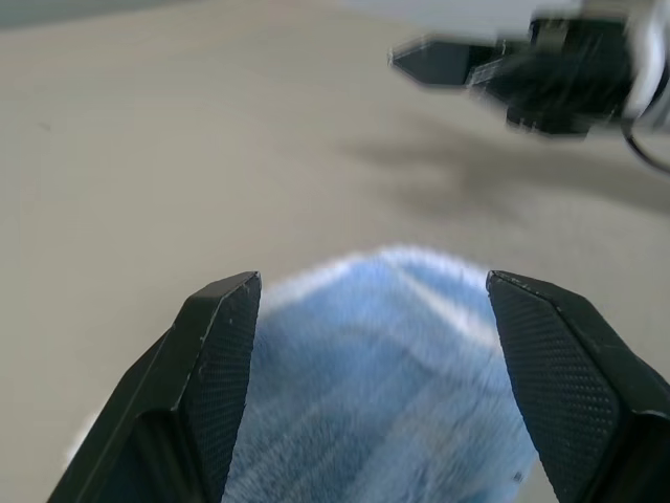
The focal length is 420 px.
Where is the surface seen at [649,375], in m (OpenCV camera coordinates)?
(0.048, 0.019, 0.062)

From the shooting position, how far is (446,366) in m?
0.178

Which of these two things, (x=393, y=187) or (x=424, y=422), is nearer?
(x=424, y=422)

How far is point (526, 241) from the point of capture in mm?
268

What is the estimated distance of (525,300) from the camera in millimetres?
86

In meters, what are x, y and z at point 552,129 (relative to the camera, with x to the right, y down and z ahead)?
(0.117, -0.067, 0.221)

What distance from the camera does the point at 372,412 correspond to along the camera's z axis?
15.9cm

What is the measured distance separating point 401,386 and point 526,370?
0.090 meters

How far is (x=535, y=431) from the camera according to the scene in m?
0.082

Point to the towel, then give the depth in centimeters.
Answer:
(376,388), 16.8 centimeters

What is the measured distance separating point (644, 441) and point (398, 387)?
116 millimetres

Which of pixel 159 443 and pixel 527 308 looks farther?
pixel 527 308

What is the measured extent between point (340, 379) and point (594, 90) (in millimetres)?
189

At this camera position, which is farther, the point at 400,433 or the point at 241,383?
the point at 400,433

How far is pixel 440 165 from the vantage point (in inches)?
12.85

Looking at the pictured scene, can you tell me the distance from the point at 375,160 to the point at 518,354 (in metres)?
0.254

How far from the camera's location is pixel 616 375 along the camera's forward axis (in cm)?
6.2

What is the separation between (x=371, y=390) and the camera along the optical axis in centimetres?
16.7
